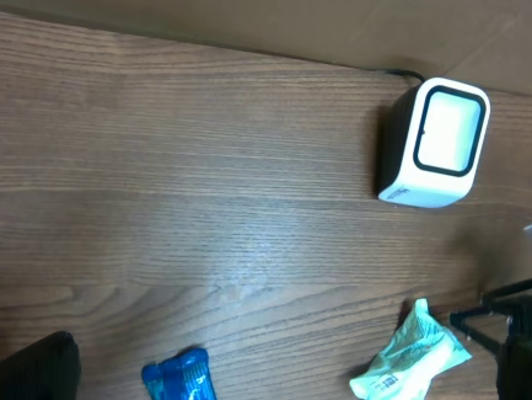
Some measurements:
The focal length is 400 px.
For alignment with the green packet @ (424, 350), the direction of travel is right.
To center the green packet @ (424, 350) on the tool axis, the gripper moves 14.4 centimetres right and 23.2 centimetres down.
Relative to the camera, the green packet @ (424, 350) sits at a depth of 40.7 centimetres.
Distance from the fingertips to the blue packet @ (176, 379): 2.5 centimetres.
